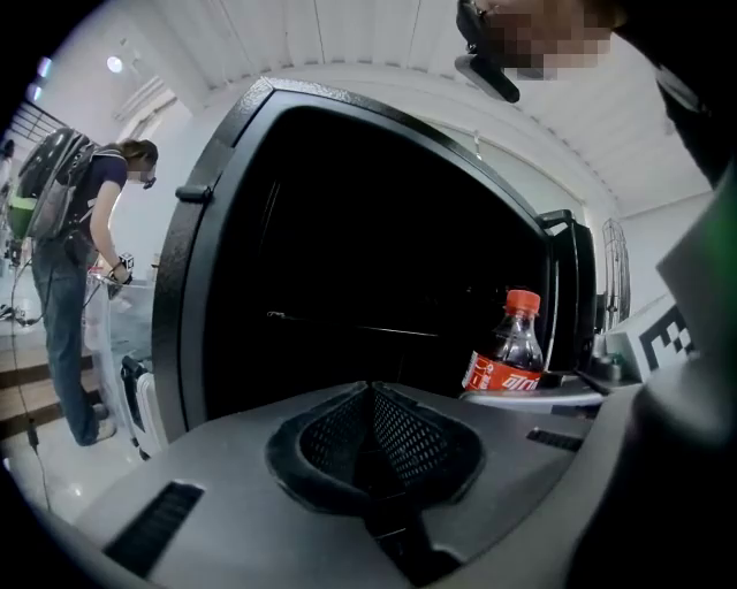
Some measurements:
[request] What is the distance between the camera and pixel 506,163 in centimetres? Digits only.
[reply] 111.8
